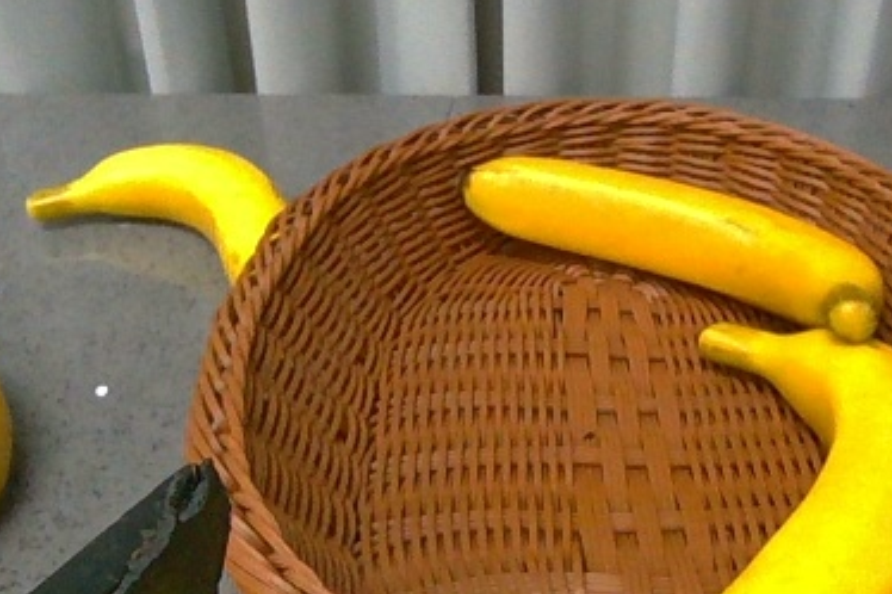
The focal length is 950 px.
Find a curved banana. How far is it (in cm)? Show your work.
Location: (719, 242)
Opposite edges: (473, 169), (881, 296)
Size in the image = sqrt((881 - 473)**2 + (296 - 169)**2) = 427 px
True size ~ 17.6 cm
Distance = focal length * true size / size in the image = 950 * 17.6 / 427 = 39.2 cm
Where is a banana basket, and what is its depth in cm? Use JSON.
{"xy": [490, 463], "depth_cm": 31.5}
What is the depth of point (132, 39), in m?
0.673
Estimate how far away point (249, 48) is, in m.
0.663
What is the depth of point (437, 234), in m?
0.413
